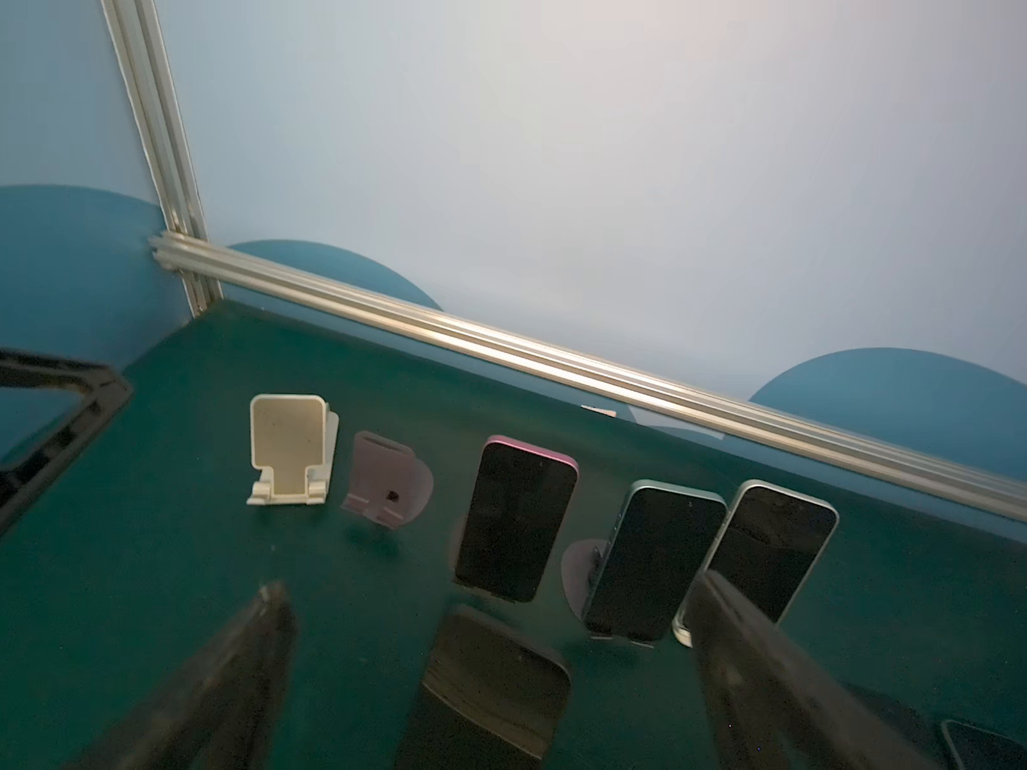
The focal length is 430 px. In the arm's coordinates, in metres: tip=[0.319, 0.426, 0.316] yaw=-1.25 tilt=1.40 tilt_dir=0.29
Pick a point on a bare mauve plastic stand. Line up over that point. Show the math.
Bare mauve plastic stand: pixel (392, 477)
Going straight down, the gripper lands: below the picture
Gap right in the picture ≈ -0.051 m
Gap up in the picture ≈ 0.208 m
Picture right, in the arm's axes = (cos(yaw), sin(yaw)) = (cos(-1.25), sin(-1.25)) = (0.315, -0.949)
Picture up, in the arm's axes = (-sin(yaw), cos(yaw)) = (0.949, 0.315)
Move = gap right × picture right + gap up × picture up = -0.051 × (0.315, -0.949) + 0.208 × (0.949, 0.315) = (0.181, 0.114) m
New position = tip + move = (0.319, 0.426) + (0.181, 0.114) = (0.500, 0.540) m
Distance to move = √(0.181² + 0.114²) = 0.214 m
Lined up before the move (within 0.02 m)? 0.214 ≥ 0.02, so no
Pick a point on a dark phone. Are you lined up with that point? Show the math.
Dark phone: pixel (525, 479)
Going straight down, the gripper lands: below the picture
Gap right in the picture ≈ 0.052 m
Gap up in the picture ≈ 0.154 m
Picture right, in the arm's axes = (cos(yaw), sin(yaw)) = (cos(-1.25), sin(-1.25)) = (0.315, -0.949)
Picture up, in the arm's axes = (-sin(yaw), cos(yaw)) = (0.949, 0.315)
Move = gap right × picture right + gap up × picture up = 0.052 × (0.315, -0.949) + 0.154 × (0.949, 0.315) = (0.163, -0.001) m
New position = tip + move = (0.319, 0.426) + (0.163, -0.001) = (0.482, 0.425) m
Distance to move = √(0.163² + (-0.001)²) = 0.163 m
Lined up (within 0.02 m)? 0.163 ≥ 0.02, so no
